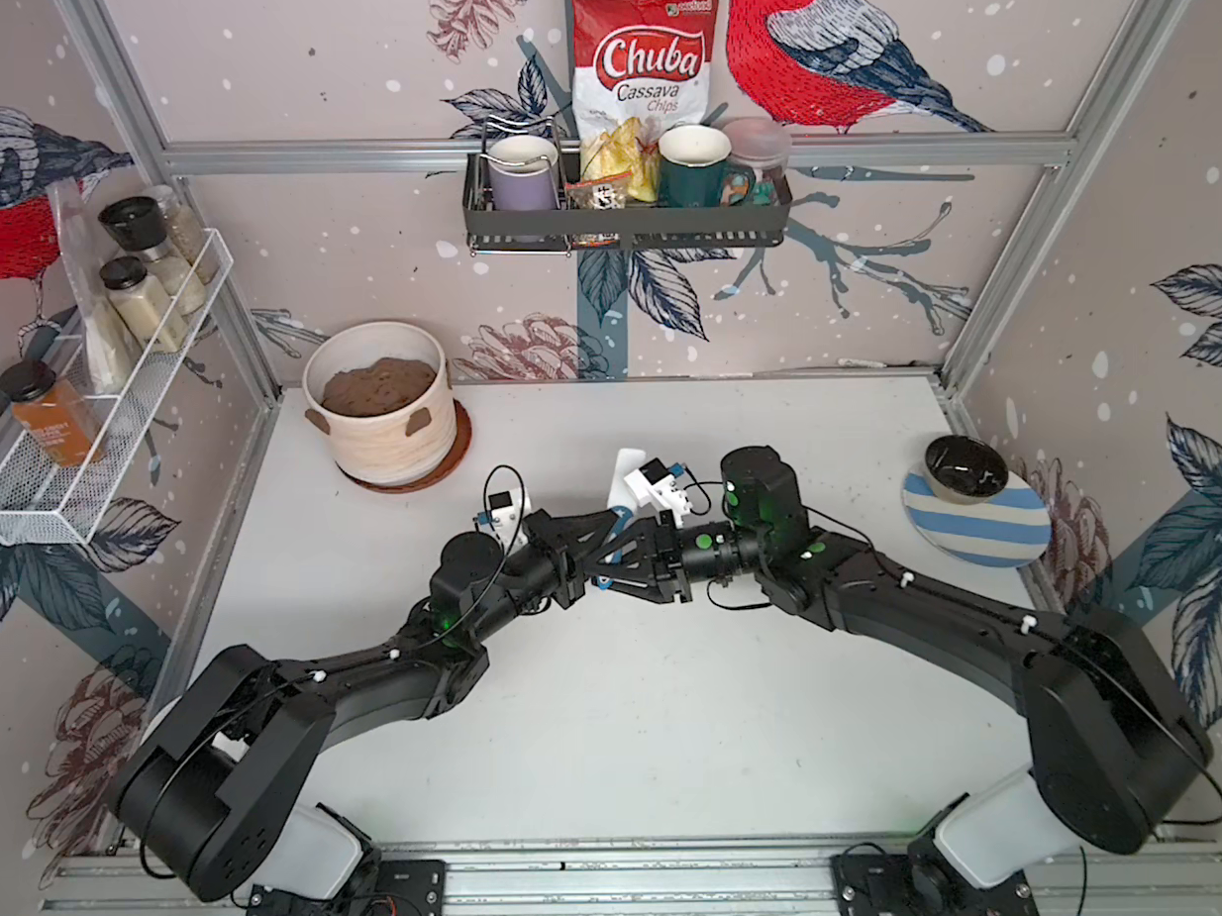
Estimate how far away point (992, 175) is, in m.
1.021
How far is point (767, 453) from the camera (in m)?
0.688
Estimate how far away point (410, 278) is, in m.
1.138
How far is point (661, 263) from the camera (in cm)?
114.4
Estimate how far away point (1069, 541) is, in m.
1.002
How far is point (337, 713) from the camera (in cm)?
47.1
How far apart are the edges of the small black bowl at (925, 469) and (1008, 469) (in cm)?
11.3
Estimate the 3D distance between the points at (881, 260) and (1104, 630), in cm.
79.6
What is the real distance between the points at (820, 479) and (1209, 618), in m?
0.466
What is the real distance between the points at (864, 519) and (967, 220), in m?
0.477
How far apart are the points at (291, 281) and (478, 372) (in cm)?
33.5
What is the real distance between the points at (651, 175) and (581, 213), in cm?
9.6
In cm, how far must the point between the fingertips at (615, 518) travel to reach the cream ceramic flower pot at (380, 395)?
45.1
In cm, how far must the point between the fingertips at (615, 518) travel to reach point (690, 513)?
9.0
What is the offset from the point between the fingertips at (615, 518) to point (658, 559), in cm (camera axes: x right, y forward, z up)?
3.6, -10.1, -2.9
